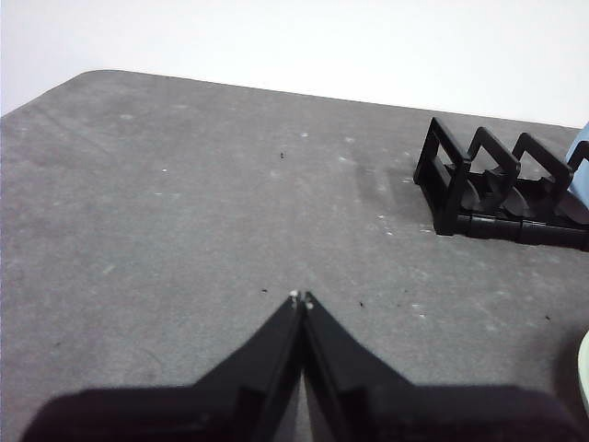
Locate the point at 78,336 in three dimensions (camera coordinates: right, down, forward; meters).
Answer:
(-0.137, 0.071, 0.259)

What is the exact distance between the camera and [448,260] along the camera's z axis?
373 millimetres

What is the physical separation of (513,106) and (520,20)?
0.144m

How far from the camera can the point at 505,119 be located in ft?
2.532

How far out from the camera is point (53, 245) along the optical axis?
0.326m

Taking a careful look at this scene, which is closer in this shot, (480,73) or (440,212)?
(440,212)

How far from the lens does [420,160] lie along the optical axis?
1.661 ft

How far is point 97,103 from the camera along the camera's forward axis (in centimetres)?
58.1

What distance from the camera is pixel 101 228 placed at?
350 millimetres

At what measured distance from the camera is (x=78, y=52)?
27.68 inches

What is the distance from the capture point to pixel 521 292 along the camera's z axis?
1.137ft

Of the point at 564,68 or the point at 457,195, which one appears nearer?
the point at 457,195

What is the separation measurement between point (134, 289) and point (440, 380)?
214 millimetres

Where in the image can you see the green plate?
[585,368]

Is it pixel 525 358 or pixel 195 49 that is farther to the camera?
pixel 195 49

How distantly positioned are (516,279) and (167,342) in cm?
28.7

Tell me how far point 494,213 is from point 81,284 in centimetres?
36.7

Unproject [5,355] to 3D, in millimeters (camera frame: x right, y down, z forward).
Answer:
(-171, 78, 242)
